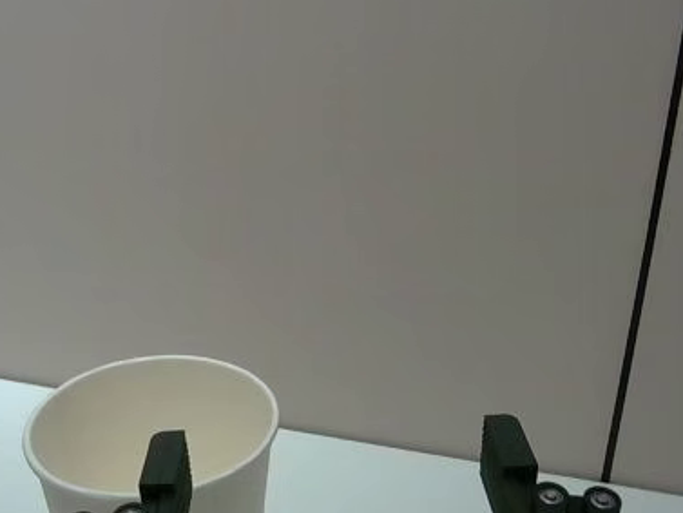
> What distance is the surface at (247, 154) from the camera at (m)? Round it.
0.38 m
> What's the camera depth reading for the surface at (647, 29) (m)? Round it.
0.31 m
> Is the camera more than 0.29 m away from the surface at (67, 281)?
yep
> Distance of the surface at (288, 258) from the lens (m)? Round it.
0.40 m
> i need the depth for the surface at (549, 305)
Measure in m. Round it.
0.37 m
> Checking: how far is the surface at (147, 216) from my camera right now (m)? Round it.
0.41 m
> Report the point-to-point distance between the surface at (647, 29) and the surface at (165, 147). Measure in m. Round it.
0.25 m
> What's the depth of the surface at (165, 147) in this frame (m)? Round it.
0.39 m
